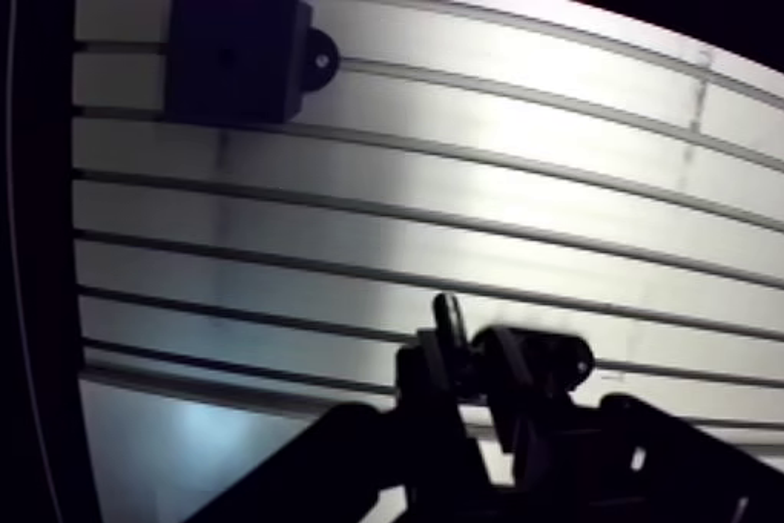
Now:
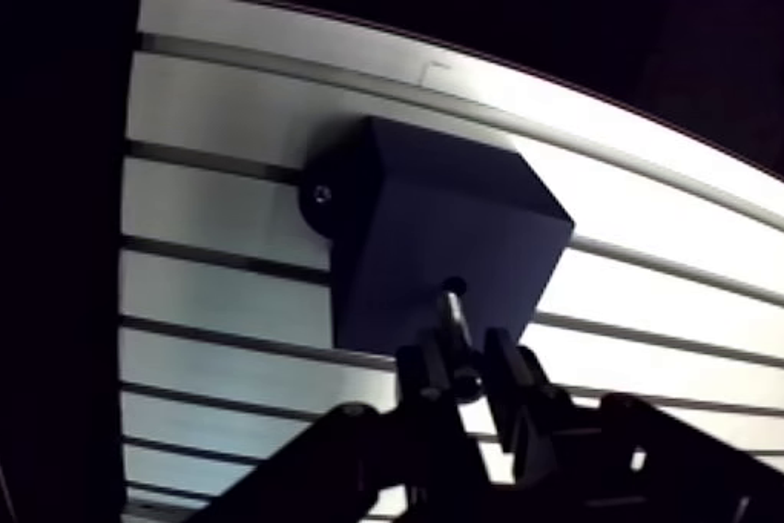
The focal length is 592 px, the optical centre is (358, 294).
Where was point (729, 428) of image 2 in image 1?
[638, 280]
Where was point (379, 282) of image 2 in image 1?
[183, 59]
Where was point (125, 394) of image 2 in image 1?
[80, 242]
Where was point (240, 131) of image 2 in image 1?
[137, 24]
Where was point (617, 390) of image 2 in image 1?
[475, 217]
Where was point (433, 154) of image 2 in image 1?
out of view
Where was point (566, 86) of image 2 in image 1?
out of view
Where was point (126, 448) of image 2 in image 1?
[83, 300]
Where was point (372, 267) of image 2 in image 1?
[177, 49]
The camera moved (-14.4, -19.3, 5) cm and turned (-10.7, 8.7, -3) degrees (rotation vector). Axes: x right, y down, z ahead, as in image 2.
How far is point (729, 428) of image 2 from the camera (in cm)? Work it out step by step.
Same point in image 1: (638, 280)
Lens distortion: too large to triangulate
Depth ≈ 40.1 cm
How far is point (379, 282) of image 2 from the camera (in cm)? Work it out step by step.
Same point in image 1: (183, 59)
Lens distortion: too large to triangulate
Depth ≈ 21.3 cm
